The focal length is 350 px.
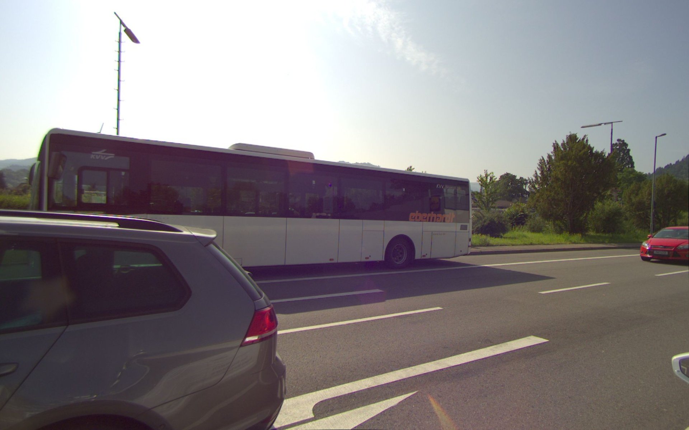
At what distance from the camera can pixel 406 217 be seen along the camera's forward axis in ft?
35.6

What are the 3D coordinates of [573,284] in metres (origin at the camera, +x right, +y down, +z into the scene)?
(5.38, 1.53, 8.39)

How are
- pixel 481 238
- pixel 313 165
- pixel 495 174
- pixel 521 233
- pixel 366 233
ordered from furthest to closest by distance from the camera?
pixel 495 174 > pixel 521 233 > pixel 481 238 > pixel 366 233 > pixel 313 165

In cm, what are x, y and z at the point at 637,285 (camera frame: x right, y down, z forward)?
(702, 157, 854)

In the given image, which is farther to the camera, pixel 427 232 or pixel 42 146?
pixel 427 232

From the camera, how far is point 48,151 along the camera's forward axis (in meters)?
6.38

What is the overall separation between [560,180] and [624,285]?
72.0 ft

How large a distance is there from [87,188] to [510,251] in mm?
16402

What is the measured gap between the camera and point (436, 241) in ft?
38.2

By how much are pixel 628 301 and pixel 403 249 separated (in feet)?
18.6

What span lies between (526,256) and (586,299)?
28.0ft

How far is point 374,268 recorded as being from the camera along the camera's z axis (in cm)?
1020

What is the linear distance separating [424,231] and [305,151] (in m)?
4.66

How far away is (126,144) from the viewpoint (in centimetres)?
712

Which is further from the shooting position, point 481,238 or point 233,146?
point 481,238

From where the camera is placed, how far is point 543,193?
27595 mm

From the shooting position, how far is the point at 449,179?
12.0 meters

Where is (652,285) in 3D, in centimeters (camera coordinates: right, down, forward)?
(735, 156, 850)

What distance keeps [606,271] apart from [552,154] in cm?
1982

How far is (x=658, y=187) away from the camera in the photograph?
3347 centimetres

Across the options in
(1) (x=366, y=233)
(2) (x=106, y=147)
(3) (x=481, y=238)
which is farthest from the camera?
(3) (x=481, y=238)

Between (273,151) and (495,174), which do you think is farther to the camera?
(495,174)

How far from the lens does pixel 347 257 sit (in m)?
9.89
